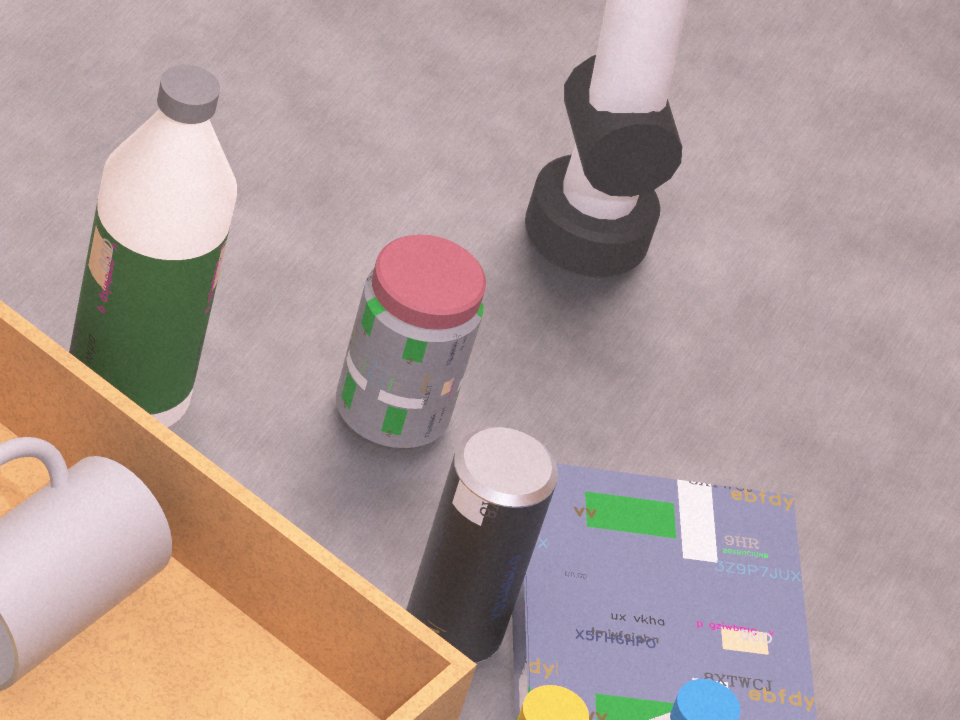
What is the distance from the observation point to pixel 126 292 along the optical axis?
179.7 centimetres

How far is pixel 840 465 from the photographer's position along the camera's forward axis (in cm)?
196.9

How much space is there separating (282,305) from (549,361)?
15.5 cm

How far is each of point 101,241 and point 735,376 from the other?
16.08 inches

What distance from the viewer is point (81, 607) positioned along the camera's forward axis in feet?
5.63

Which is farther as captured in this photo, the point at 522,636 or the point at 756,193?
the point at 756,193

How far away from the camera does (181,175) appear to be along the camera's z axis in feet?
5.75

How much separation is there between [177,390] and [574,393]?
23.9cm

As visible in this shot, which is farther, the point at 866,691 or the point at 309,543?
the point at 866,691

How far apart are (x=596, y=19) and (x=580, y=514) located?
454 mm

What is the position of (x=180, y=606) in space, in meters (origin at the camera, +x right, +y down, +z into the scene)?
(-0.155, 0.127, 1.790)

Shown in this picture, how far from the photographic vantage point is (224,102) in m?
2.07

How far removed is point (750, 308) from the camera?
2.04 metres

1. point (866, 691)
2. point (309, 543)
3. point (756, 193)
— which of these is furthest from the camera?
point (756, 193)

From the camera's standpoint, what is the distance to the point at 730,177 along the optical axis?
6.961 feet

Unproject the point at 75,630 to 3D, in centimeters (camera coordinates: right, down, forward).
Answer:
(-20.1, 13.4, 172.2)

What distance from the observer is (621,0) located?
1.91m
